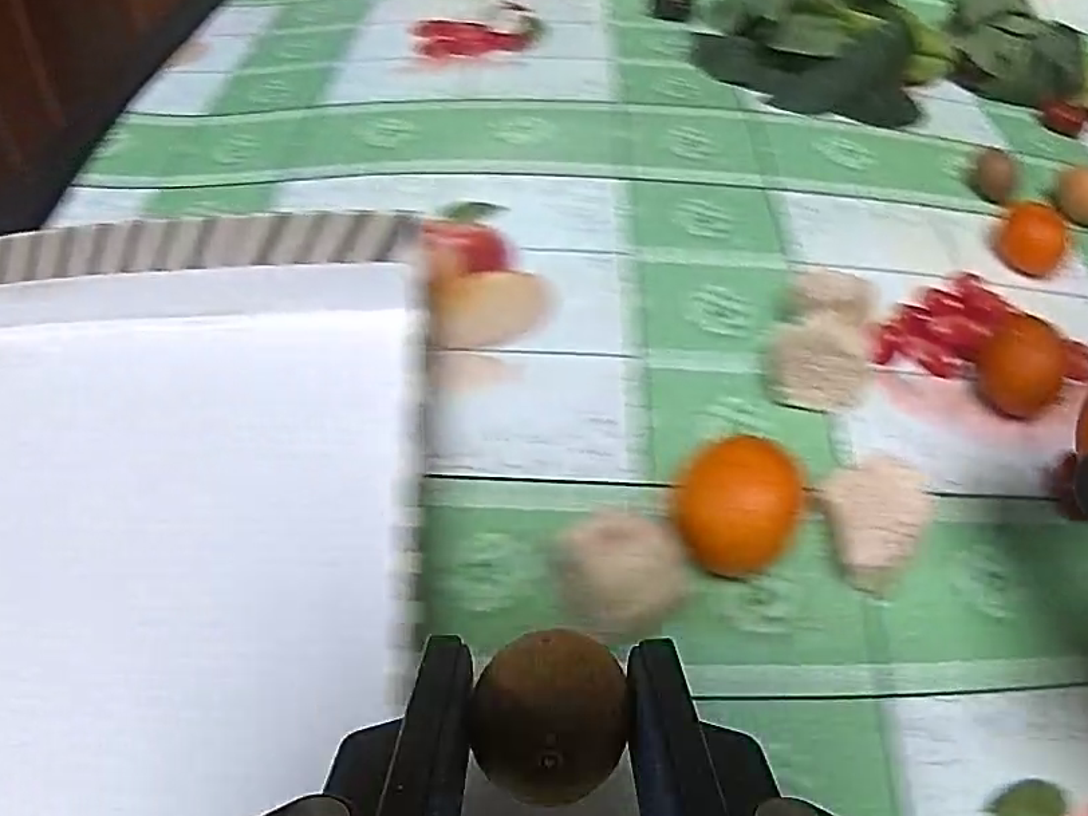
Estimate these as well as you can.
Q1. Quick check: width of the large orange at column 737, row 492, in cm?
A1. about 3.1 cm

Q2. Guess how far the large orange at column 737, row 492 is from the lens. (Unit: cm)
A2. about 18.4 cm

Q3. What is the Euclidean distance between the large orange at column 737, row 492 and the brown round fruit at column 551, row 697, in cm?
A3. about 9.1 cm

